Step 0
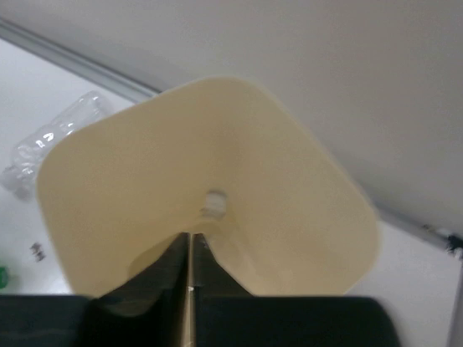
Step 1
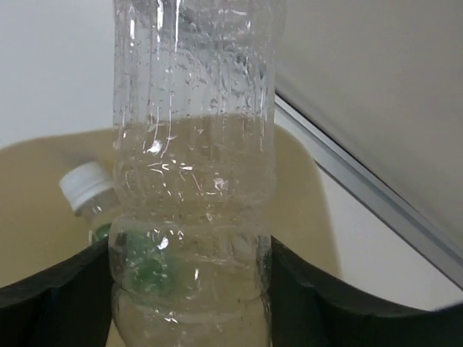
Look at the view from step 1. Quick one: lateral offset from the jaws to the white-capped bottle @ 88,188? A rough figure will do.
Left by 6 centimeters.
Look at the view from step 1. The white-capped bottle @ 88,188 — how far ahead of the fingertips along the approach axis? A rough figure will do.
5 centimeters.
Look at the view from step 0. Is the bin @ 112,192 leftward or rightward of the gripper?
Left.
